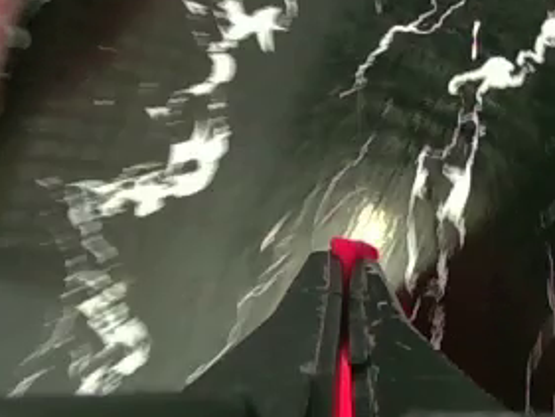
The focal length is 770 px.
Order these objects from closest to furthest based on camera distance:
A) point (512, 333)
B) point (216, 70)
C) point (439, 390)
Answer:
point (439, 390), point (512, 333), point (216, 70)

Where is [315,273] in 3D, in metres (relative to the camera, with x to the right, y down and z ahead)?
(0.007, 0.011, 0.136)

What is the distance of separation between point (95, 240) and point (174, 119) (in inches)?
2.11

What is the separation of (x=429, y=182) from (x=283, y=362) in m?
0.152

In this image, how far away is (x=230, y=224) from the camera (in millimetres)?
266

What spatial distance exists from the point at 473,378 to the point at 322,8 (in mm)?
182

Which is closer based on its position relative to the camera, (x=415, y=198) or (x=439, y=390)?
(x=439, y=390)

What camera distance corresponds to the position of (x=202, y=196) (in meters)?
0.269

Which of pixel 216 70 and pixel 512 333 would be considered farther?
pixel 216 70

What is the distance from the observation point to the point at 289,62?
0.255m

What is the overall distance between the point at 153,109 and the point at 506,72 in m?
0.122

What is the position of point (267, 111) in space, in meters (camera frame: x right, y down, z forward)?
(-0.003, -0.032, 0.258)

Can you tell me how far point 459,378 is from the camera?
91 millimetres

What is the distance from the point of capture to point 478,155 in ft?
0.763

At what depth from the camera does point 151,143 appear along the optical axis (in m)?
0.276

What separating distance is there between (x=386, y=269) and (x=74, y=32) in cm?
14.2

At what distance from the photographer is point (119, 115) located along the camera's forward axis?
0.280 meters

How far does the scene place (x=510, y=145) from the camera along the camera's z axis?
0.750 ft

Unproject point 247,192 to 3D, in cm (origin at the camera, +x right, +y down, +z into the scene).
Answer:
(-0.9, -0.6, 26.3)

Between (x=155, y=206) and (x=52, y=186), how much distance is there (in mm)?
43

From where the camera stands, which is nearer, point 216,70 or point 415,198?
point 415,198

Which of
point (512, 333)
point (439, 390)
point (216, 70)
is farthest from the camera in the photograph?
point (216, 70)

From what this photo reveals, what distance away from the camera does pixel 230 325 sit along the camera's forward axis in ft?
0.878
